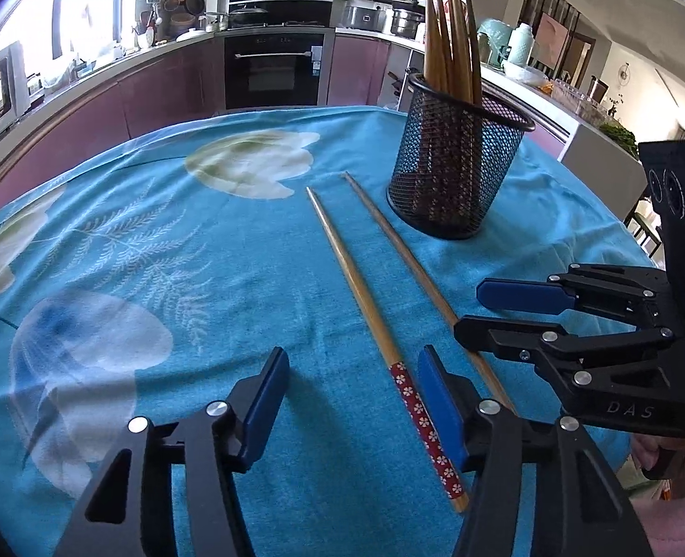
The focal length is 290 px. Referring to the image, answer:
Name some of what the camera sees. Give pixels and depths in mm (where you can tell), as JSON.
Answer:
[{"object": "mesh holder", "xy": [457, 165]}, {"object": "patterned chopstick", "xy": [385, 341], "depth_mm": 137}]

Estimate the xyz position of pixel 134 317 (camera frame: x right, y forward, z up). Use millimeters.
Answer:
(-116, 128, -21)

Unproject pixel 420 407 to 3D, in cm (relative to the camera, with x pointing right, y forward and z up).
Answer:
(3.5, 11.7, -5.8)

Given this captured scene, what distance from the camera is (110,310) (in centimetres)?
12.7

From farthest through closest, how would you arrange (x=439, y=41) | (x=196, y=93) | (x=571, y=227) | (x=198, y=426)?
(x=196, y=93)
(x=571, y=227)
(x=439, y=41)
(x=198, y=426)

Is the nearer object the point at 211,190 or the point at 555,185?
the point at 211,190

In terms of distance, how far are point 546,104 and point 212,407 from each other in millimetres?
850

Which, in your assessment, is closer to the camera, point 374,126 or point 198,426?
point 198,426

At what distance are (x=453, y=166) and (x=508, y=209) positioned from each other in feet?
0.391

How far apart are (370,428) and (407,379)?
0.029m

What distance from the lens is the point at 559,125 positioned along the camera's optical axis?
0.479 metres

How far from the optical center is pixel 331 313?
14.8 cm

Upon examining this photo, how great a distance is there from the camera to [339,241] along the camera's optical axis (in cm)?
17.7

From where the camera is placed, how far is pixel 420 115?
0.150 m

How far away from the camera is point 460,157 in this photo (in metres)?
0.151

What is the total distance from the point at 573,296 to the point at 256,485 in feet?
0.584

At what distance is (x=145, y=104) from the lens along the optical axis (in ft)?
2.671

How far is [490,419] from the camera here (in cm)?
6.7
